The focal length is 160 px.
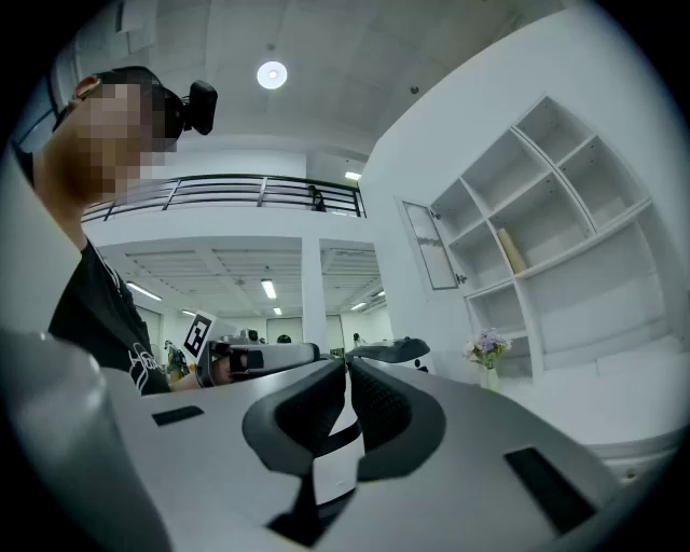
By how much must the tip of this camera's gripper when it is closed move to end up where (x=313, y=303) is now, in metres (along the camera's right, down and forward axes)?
(-0.372, 0.255, 1.704)

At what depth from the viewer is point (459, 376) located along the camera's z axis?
1012 mm

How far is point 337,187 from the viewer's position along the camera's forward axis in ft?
9.75

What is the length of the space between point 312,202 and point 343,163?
1933 mm

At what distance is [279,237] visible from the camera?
199.8cm

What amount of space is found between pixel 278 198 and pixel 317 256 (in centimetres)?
143.0

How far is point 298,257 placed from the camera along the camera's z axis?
3.08m

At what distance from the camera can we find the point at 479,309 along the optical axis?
0.79 m

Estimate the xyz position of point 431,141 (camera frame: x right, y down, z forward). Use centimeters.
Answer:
(81.3, -128.7, 118.3)

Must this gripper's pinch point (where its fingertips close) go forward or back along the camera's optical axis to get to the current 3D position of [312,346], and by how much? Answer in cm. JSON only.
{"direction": "forward", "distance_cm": 5.3}

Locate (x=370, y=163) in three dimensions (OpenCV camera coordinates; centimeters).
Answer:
(41.1, -196.3, 247.7)

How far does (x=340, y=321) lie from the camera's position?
6.14 metres

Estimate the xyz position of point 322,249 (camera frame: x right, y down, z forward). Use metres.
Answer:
(-0.418, -0.474, 2.830)

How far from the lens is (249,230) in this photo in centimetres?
188.6

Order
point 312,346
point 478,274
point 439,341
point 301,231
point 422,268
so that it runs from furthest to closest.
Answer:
point 301,231
point 439,341
point 478,274
point 422,268
point 312,346

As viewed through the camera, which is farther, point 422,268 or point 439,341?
point 439,341

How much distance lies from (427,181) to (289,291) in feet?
13.51

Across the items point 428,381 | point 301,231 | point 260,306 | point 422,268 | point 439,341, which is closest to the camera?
point 428,381

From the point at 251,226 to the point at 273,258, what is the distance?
1150mm

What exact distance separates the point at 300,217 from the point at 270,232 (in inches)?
18.88

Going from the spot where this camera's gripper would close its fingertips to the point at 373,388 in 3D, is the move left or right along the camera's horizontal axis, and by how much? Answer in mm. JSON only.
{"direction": "right", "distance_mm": 22}

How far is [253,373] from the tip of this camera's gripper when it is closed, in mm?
120

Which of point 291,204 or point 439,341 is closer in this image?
point 439,341

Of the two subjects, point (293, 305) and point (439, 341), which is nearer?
point (439, 341)

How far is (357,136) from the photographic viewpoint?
341.8cm

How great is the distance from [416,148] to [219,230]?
2546 millimetres

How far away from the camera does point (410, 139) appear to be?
57.79 inches
